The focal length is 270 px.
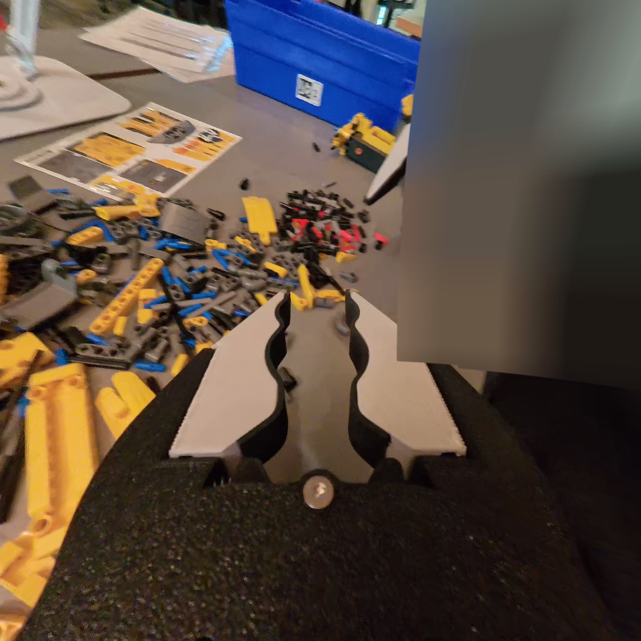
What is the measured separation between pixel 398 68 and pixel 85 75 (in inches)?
16.28

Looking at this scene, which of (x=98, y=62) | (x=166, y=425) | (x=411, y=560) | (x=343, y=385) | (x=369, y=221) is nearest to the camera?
(x=411, y=560)

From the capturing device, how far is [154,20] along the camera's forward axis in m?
0.546

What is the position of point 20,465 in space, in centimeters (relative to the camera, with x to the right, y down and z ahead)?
(-14.8, 7.1, 13.2)

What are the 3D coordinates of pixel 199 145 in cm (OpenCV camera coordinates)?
(-14.8, -21.3, 32.7)

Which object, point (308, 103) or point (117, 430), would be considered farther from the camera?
point (308, 103)

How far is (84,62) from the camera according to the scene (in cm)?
38.1

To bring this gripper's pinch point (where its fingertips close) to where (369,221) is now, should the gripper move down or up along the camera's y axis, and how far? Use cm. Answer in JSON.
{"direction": "up", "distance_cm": 10.3}

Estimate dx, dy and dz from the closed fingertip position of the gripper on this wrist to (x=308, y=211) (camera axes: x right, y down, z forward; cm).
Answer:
(-1.3, -10.3, 13.9)

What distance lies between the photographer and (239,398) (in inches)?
2.97

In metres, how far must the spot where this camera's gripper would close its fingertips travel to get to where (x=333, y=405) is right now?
0.080

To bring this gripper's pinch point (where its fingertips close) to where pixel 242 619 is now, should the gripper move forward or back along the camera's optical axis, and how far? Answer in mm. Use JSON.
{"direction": "back", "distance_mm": 115}

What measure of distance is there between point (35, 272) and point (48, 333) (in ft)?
0.167

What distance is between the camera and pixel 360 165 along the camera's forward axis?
38.9cm

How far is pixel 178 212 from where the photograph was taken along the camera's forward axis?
22.5 centimetres

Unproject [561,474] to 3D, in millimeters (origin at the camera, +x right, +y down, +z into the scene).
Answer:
(187, 120, 208)

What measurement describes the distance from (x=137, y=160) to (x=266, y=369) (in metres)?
0.326

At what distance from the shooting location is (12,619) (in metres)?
0.104

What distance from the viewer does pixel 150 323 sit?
0.175m

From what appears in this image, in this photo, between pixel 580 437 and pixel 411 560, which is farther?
pixel 580 437

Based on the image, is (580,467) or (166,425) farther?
(580,467)

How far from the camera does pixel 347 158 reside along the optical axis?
39.5cm

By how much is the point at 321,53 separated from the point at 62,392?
1.645 ft

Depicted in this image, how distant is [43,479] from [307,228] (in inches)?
9.99

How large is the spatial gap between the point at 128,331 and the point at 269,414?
151mm

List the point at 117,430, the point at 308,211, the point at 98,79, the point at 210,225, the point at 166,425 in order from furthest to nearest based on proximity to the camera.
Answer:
the point at 98,79 → the point at 308,211 → the point at 210,225 → the point at 117,430 → the point at 166,425

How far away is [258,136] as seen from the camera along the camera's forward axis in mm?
373
